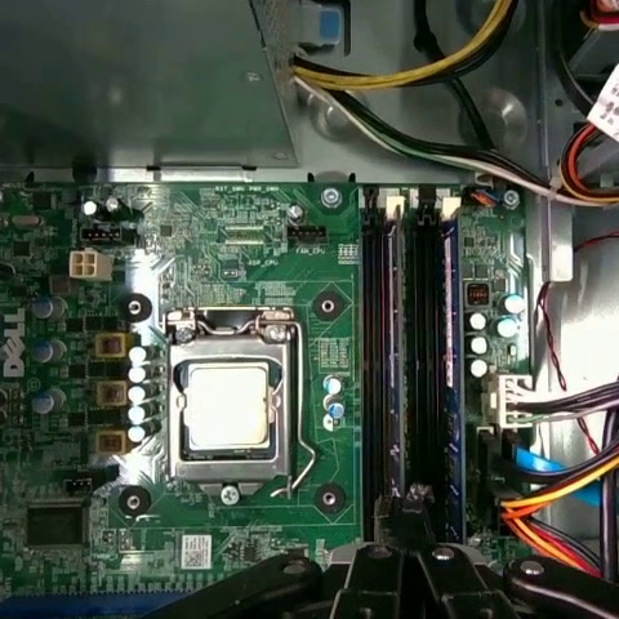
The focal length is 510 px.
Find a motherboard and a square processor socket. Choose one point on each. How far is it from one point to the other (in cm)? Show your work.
Motherboard: at (206, 368), depth ≈ 19.5 cm
Square processor socket: at (226, 418), depth ≈ 19.4 cm
Gap in the image plane ≈ 2.1 cm
Depth gap = 19.5 - 19.4 = 0.1 cm
Total distance = √(gap in the image plane² + depth gap²) = √(2.1² + 0.1²) = 2.1 cm
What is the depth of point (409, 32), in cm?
22.0
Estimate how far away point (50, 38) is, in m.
0.12
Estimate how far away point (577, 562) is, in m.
0.16
